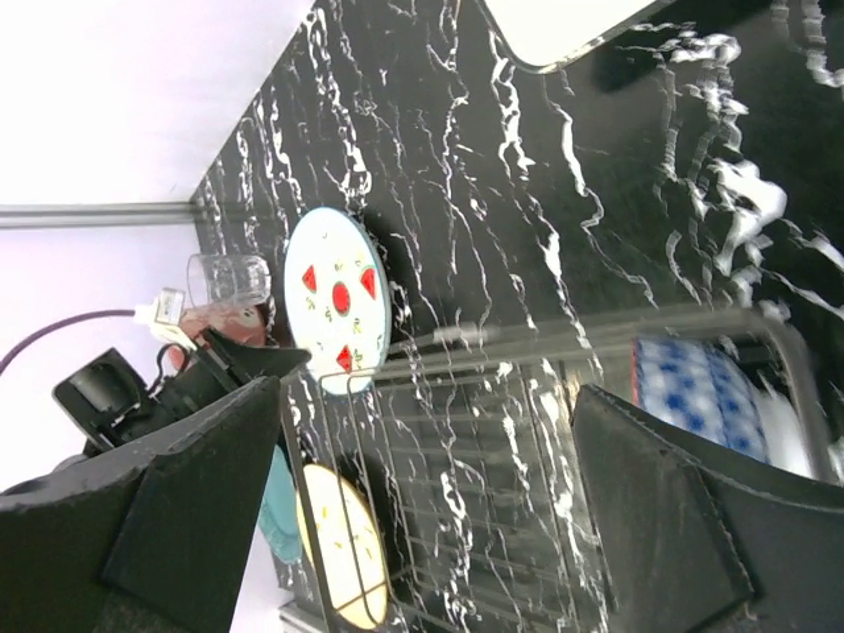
TCP to the plate at x=338, y=309 along tool axis - 30.4cm.
the plate at x=338, y=309 side-to-side offset - Left: 9.7cm.
